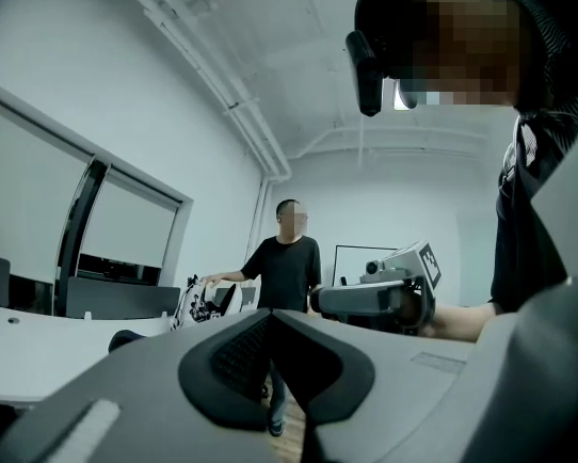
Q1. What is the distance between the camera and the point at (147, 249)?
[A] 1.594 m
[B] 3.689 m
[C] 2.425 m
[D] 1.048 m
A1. [D]

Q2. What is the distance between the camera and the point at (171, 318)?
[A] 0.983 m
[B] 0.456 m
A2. [A]

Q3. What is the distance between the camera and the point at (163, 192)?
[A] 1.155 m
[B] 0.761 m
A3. [A]

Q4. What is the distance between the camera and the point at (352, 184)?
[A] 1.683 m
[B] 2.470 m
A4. [B]

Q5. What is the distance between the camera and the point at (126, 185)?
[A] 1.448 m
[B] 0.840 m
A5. [B]

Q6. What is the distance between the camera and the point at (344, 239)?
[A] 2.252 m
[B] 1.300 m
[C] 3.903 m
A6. [A]

